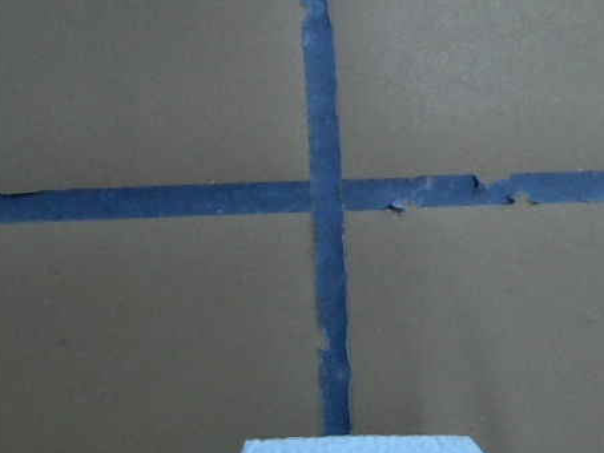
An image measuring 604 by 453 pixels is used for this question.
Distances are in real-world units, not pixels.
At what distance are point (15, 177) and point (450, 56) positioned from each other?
5.56 inches

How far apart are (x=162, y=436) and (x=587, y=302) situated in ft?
0.445

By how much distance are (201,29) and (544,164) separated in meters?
0.116

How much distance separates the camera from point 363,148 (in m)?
0.194

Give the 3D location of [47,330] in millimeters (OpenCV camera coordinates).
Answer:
(-77, 31, 185)

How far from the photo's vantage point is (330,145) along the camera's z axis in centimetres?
19.4

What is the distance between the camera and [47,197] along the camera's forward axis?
191mm

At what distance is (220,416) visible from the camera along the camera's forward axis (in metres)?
0.183

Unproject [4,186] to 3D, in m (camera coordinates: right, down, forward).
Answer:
(-0.091, -0.012, 0.191)

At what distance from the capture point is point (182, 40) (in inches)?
7.78

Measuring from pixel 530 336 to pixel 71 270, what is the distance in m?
0.142

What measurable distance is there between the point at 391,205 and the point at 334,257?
24 millimetres

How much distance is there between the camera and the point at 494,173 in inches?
7.60

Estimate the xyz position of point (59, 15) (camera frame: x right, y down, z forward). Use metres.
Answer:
(-0.077, -0.067, 0.198)

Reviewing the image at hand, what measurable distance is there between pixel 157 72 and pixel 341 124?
6.0cm

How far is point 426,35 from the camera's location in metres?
0.199

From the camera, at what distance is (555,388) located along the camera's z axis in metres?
0.185

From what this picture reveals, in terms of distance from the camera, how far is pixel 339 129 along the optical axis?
0.194m
